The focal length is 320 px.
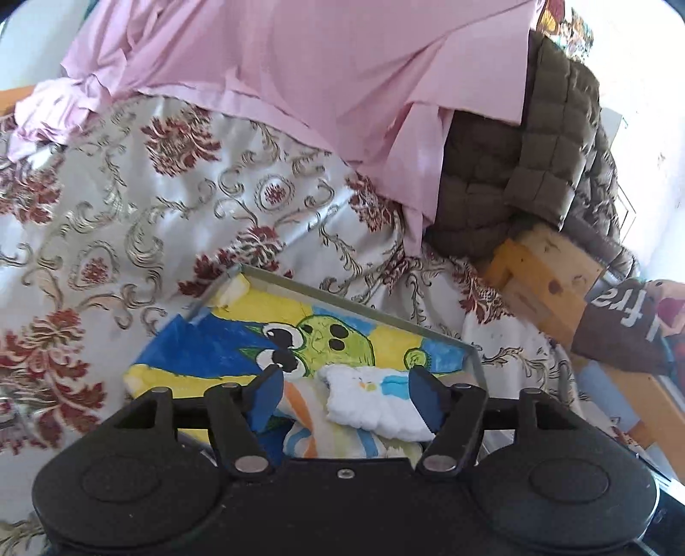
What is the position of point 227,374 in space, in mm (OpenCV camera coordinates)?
(-120, 80, 303)

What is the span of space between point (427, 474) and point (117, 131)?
2.035 ft

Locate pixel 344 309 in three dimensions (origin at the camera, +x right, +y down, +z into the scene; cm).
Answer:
(-0.2, 1.9, 43.0)

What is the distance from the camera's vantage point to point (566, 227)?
0.551 metres

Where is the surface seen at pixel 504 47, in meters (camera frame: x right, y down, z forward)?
(0.371, -0.582, 0.512)

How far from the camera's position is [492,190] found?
0.595 metres

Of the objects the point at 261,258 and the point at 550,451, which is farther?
the point at 261,258

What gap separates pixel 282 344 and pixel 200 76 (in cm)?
69.6

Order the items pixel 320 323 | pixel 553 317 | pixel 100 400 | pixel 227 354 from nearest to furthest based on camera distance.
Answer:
pixel 100 400, pixel 227 354, pixel 320 323, pixel 553 317

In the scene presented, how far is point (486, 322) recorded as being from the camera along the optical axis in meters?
0.476

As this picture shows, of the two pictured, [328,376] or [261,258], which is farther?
[261,258]

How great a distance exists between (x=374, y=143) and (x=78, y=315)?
0.753 m

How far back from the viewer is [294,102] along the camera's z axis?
2.369ft

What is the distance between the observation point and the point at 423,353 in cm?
41.8

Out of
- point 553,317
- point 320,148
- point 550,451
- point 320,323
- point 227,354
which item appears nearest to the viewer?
point 550,451

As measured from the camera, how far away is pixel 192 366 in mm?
285

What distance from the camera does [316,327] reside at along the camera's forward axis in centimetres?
40.3

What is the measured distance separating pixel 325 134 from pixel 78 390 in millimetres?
788

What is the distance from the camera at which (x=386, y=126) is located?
2.450 ft

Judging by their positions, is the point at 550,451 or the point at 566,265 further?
the point at 566,265

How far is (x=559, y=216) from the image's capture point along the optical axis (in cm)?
47.4

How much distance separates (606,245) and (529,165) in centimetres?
27.9

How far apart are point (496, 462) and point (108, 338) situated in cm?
33.4
